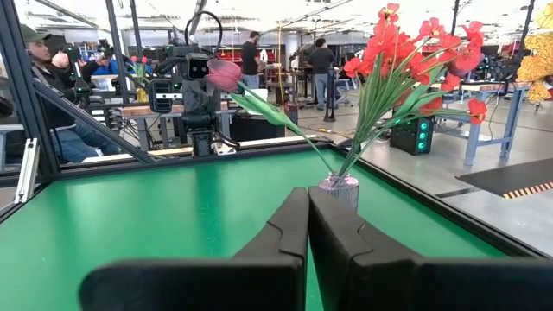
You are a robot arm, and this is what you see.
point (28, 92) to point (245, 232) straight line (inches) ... 23.2
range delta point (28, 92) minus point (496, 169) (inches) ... -86.2
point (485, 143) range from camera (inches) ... 120.8
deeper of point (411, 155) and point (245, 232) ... point (411, 155)
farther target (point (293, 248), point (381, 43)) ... point (381, 43)
